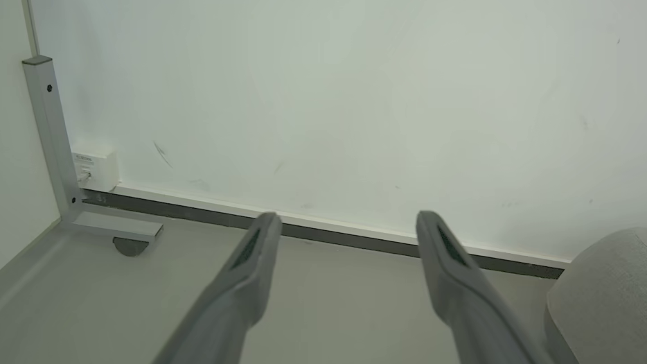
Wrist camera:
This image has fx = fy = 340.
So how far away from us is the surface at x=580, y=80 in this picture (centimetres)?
64.5 cm
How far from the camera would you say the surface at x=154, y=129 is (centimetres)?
74.6 cm
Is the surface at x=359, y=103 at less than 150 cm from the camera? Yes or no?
yes
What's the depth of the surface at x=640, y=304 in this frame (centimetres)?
46.6 cm
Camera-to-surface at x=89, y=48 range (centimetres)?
67.1 cm
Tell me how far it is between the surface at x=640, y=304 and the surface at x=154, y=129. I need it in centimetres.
94.7 cm
